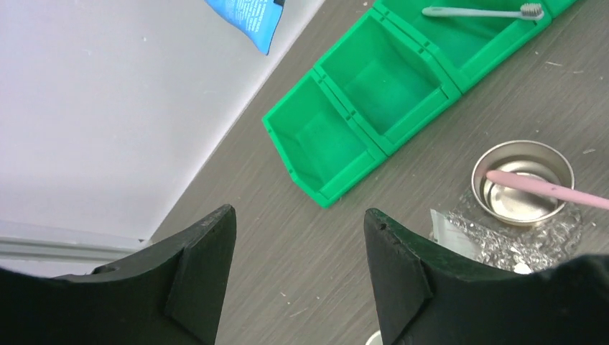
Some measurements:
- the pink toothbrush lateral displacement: Right by 0.206 m.
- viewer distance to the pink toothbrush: 0.283 m.
